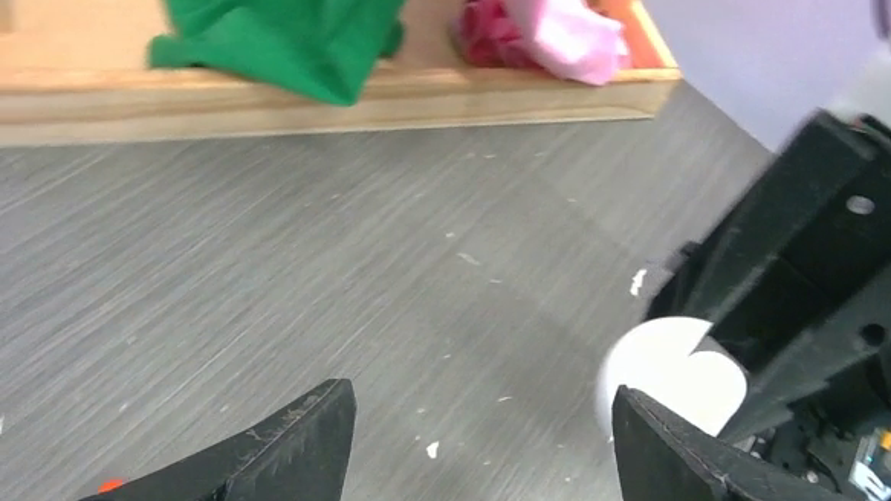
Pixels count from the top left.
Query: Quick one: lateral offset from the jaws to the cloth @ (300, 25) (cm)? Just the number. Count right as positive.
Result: -14
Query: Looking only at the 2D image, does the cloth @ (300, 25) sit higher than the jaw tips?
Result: yes
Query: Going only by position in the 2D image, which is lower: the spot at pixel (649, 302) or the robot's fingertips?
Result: the robot's fingertips
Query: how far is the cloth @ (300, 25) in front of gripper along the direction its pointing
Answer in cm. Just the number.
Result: 36
